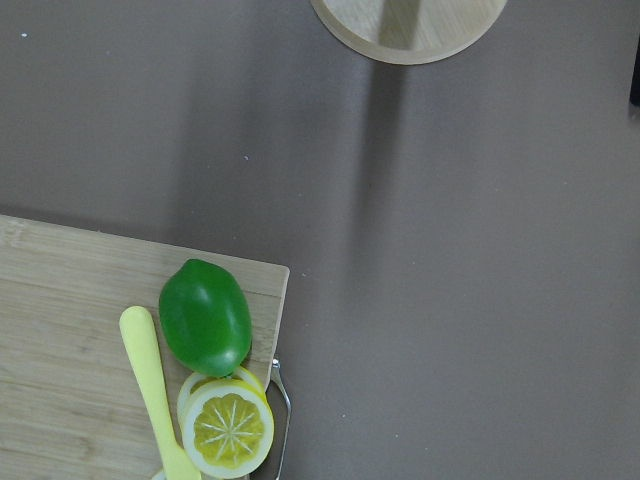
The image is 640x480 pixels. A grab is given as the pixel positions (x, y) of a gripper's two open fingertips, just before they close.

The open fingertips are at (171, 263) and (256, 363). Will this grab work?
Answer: Yes

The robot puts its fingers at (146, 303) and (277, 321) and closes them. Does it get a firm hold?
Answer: Yes

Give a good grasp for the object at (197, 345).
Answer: [[158, 335], [264, 293]]

